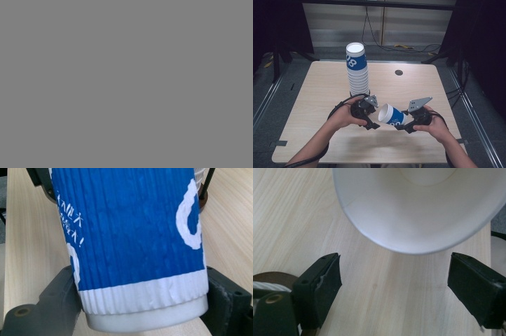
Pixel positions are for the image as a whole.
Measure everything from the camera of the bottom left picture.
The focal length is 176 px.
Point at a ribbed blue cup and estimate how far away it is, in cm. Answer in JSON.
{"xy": [127, 237], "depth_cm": 6.3}
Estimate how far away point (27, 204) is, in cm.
29.1
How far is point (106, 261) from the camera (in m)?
0.065
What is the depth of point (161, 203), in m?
0.061
